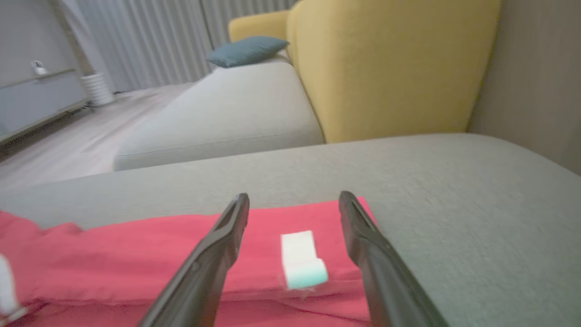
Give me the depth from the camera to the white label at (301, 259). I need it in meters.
around 0.17 m
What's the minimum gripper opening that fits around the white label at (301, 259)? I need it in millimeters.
around 26 mm
